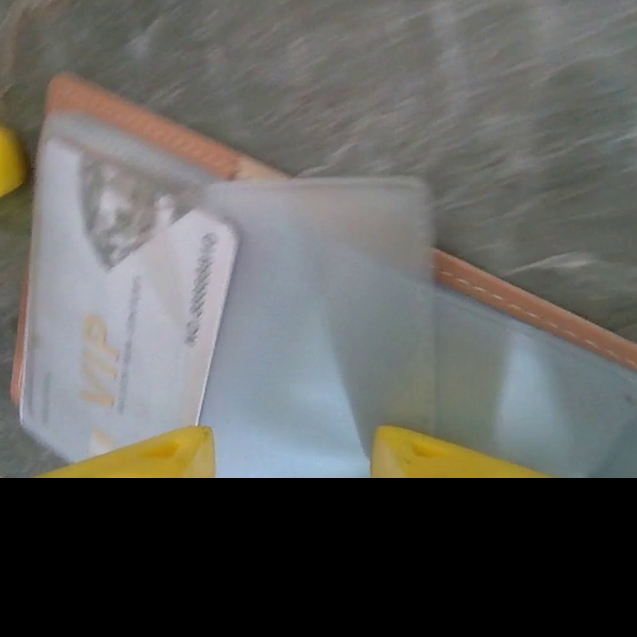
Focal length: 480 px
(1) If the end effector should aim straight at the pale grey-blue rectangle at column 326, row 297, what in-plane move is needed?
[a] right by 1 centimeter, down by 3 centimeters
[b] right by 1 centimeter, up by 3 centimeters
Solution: [b]
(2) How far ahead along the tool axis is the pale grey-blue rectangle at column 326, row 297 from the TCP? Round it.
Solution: 1 centimeter
